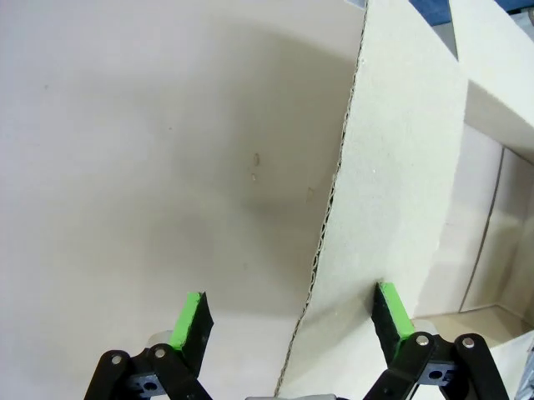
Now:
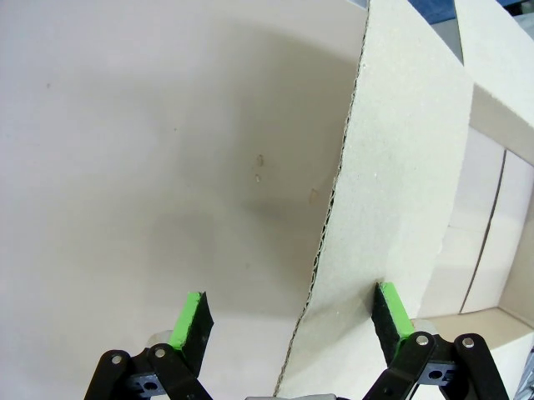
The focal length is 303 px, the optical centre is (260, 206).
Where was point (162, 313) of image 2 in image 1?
[160, 313]
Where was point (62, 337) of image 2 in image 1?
[61, 338]
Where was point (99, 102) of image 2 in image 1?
[96, 103]
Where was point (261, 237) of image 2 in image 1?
[259, 237]
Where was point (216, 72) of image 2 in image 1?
[212, 71]
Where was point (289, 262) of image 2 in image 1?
[287, 260]
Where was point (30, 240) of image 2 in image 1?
[28, 241]
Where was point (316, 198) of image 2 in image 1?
[314, 197]
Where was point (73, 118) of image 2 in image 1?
[70, 119]
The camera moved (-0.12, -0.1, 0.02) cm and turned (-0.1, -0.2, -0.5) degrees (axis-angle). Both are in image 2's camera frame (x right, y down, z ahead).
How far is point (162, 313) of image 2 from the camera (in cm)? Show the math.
Same point in image 1: (160, 313)
Lens distortion: too large to triangulate
Estimated depth ≈ 24.0 cm
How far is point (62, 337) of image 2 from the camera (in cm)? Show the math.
Same point in image 1: (61, 338)
Lens distortion: too large to triangulate
Estimated depth ≈ 21.1 cm
